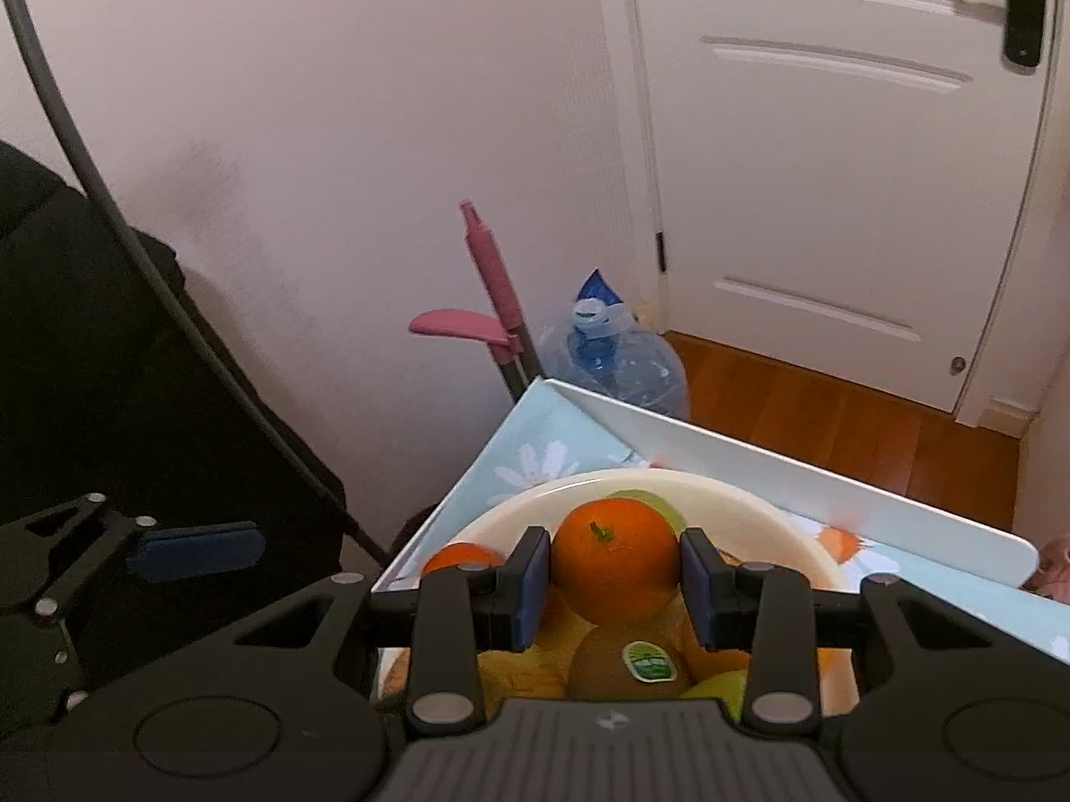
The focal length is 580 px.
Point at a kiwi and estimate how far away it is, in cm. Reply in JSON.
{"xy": [625, 659], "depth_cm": 19.7}
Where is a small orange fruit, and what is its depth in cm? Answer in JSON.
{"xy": [612, 551], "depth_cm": 12.8}
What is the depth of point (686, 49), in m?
0.950
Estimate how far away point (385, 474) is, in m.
0.872
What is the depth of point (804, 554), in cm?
23.1
